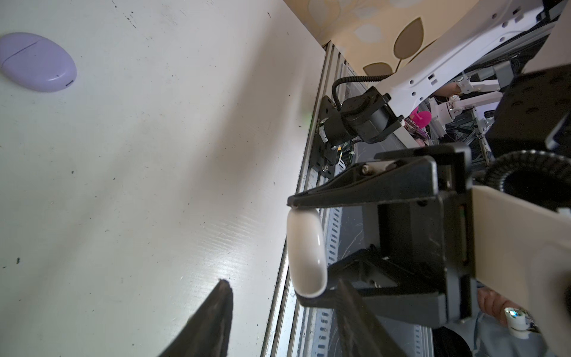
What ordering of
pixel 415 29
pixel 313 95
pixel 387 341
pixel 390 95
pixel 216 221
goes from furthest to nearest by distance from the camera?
pixel 415 29
pixel 313 95
pixel 390 95
pixel 216 221
pixel 387 341

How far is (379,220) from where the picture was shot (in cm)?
15.3

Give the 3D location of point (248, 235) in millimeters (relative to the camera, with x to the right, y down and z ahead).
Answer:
(-55, 81, 298)

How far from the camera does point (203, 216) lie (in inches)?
10.39

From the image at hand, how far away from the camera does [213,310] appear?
7.3 centimetres

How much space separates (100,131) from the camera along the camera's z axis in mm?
217

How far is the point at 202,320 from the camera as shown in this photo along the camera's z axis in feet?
0.23

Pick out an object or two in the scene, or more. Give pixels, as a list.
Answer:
- shut lavender case [37,63]

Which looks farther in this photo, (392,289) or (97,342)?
(97,342)

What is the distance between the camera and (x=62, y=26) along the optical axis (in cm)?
21.7

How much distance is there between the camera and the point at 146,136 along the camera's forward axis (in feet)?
0.80

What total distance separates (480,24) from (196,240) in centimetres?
46.3

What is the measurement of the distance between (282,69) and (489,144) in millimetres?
368

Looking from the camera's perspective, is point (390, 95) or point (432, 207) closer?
point (432, 207)

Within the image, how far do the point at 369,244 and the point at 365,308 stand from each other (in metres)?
0.10

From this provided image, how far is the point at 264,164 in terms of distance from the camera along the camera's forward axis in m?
0.34

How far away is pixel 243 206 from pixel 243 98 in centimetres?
17.6

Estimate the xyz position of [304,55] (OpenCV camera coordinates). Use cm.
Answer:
(4.8, -28.3, 49.3)
